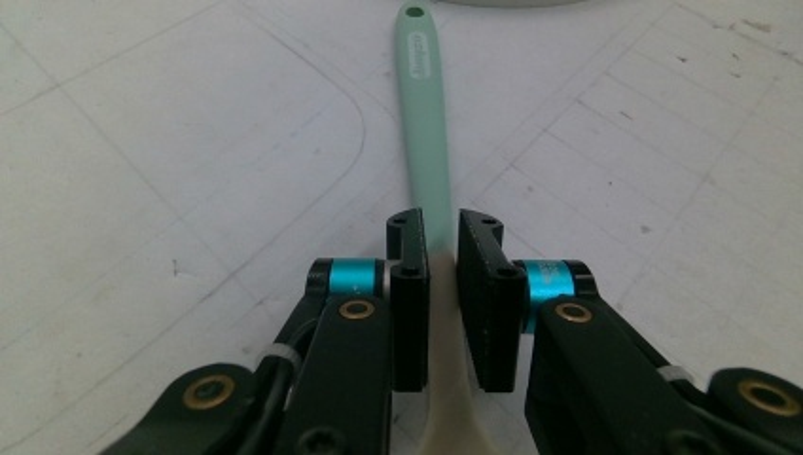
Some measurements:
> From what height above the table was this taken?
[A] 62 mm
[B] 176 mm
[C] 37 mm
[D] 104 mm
D
